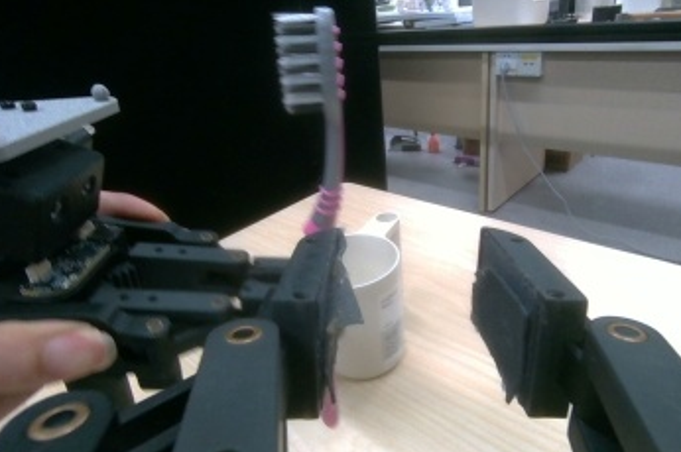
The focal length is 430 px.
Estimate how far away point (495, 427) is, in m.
0.294
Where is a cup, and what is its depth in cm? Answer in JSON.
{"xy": [371, 342], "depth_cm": 32.1}
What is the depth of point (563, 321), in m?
0.072
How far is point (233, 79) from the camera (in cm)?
108.7
